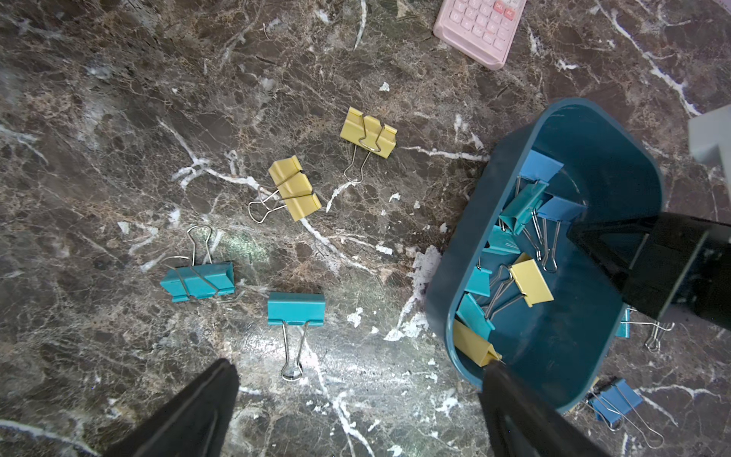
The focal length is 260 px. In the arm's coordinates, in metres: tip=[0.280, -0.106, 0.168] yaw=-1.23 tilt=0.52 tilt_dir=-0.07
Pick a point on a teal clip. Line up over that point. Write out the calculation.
Teal clip: at (201, 281)
Where the gripper would land: (321, 284)
Offset right in the image ≈ -0.099 m
Offset up in the image ≈ 0.009 m
Image right, in the arm's axes = (cos(yaw), sin(yaw)) = (cos(-1.23), sin(-1.23)) = (0.334, -0.942)
Image up, in the arm's axes = (-sin(yaw), cos(yaw)) = (0.942, 0.334)
Move = offset right · image right + offset up · image up = -0.099 · (0.334, -0.942) + 0.009 · (0.942, 0.334) = (-0.025, 0.096) m
New position = tip + move = (0.280, -0.106) + (-0.025, 0.096) = (0.255, -0.010) m
Distance to move = √((-0.025)² + 0.096²) = 0.099 m
Lined up already (within 0.02 m)? 0.099 ≥ 0.02, so no
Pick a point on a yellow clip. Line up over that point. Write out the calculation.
Yellow clip: at (470, 343)
Where the gripper would land: (321, 284)
Offset right in the image ≈ 0.134 m
Offset up in the image ≈ -0.050 m
Image right, in the arm's axes = (cos(yaw), sin(yaw)) = (cos(-1.23), sin(-1.23)) = (0.334, -0.942)
Image up, in the arm's axes = (-sin(yaw), cos(yaw)) = (0.942, 0.334)
Move = offset right · image right + offset up · image up = 0.134 · (0.334, -0.942) + (-0.050) · (0.942, 0.334) = (-0.002, -0.143) m
New position = tip + move = (0.280, -0.106) + (-0.002, -0.143) = (0.278, -0.249) m
Distance to move = √((-0.002)² + (-0.143)²) = 0.143 m
Lined up already (within 0.02 m)? 0.143 ≥ 0.02, so no
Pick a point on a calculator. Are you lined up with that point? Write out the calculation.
Calculator: at (476, 26)
Where the gripper would land: (321, 284)
Offset right in the image ≈ 0.148 m
Offset up in the image ≈ 0.236 m
Image right, in the arm's axes = (cos(yaw), sin(yaw)) = (cos(-1.23), sin(-1.23)) = (0.334, -0.942)
Image up, in the arm's axes = (-sin(yaw), cos(yaw)) = (0.942, 0.334)
Move = offset right · image right + offset up · image up = 0.148 · (0.334, -0.942) + 0.236 · (0.942, 0.334) = (0.272, -0.061) m
New position = tip + move = (0.280, -0.106) + (0.272, -0.061) = (0.552, -0.167) m
Distance to move = √(0.272² + (-0.061)²) = 0.279 m
Lined up (within 0.02 m)? 0.279 ≥ 0.02, so no
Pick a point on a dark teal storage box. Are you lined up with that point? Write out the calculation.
Dark teal storage box: at (552, 340)
Where the gripper would land: (321, 284)
Offset right in the image ≈ 0.230 m
Offset up in the image ≈ -0.056 m
Image right, in the arm's axes = (cos(yaw), sin(yaw)) = (cos(-1.23), sin(-1.23)) = (0.334, -0.942)
Image up, in the arm's axes = (-sin(yaw), cos(yaw)) = (0.942, 0.334)
Move = offset right · image right + offset up · image up = 0.230 · (0.334, -0.942) + (-0.056) · (0.942, 0.334) = (0.024, -0.235) m
New position = tip + move = (0.280, -0.106) + (0.024, -0.235) = (0.304, -0.341) m
Distance to move = √(0.024² + (-0.235)²) = 0.236 m
Lined up (within 0.02 m)? 0.236 ≥ 0.02, so no
